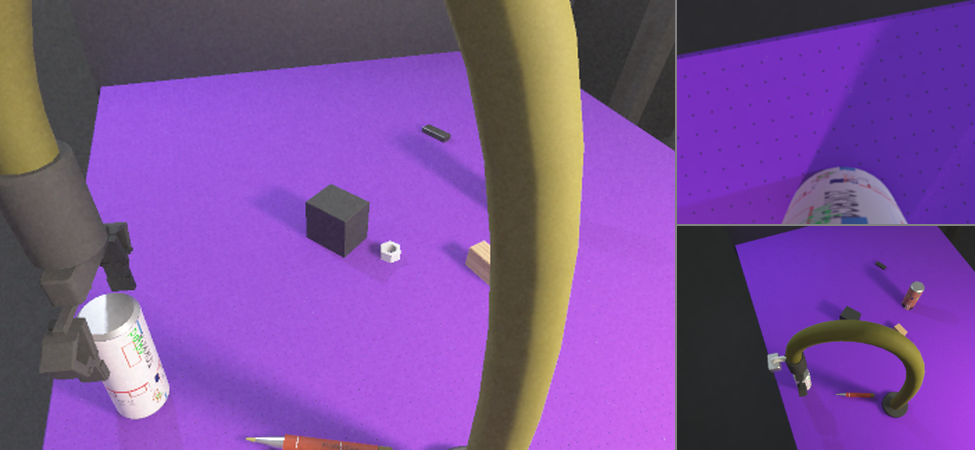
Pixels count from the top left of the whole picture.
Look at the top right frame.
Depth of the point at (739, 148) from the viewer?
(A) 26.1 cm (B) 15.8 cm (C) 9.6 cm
(A) 26.1 cm
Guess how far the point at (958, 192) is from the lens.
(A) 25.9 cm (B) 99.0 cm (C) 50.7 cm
(A) 25.9 cm
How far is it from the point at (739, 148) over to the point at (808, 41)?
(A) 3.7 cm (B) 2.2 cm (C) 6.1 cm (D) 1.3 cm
(C) 6.1 cm
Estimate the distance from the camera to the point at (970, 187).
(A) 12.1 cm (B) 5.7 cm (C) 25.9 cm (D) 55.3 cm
(C) 25.9 cm
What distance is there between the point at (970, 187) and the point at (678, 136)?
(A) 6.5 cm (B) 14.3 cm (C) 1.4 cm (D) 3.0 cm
(B) 14.3 cm
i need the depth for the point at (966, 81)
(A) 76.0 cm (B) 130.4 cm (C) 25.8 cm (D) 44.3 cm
(C) 25.8 cm
